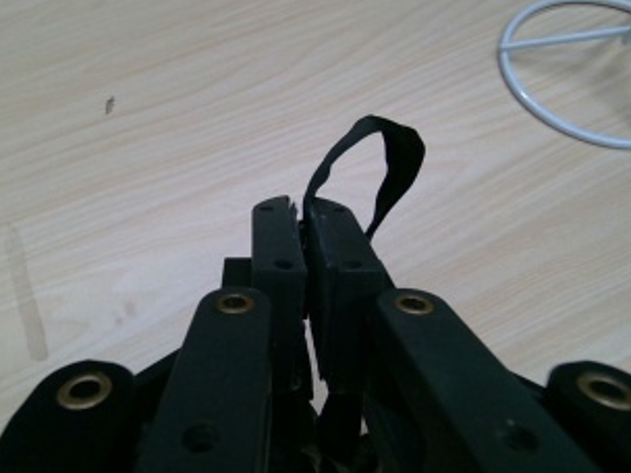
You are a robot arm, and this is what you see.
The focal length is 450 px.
From this vantage point, how far off is the spot at pixel (337,183)? No need to be exact. Tell me briefly.
Roughly 28 centimetres.

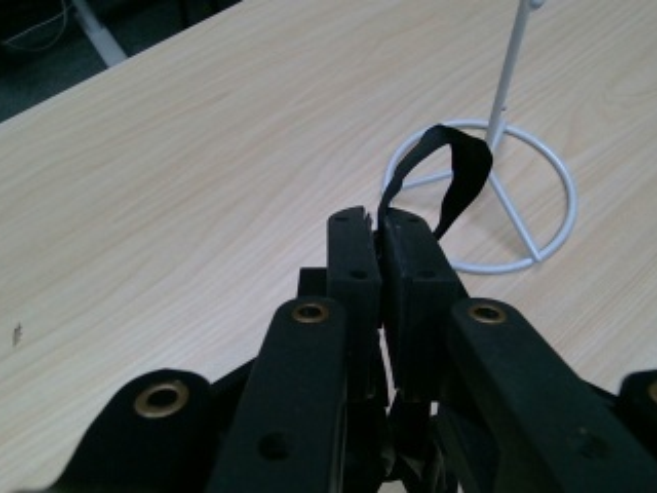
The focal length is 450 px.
From this vantage point, how far off is the spot at pixel (360,173)? No need to be exact. Tell me briefly.
Roughly 35 centimetres.

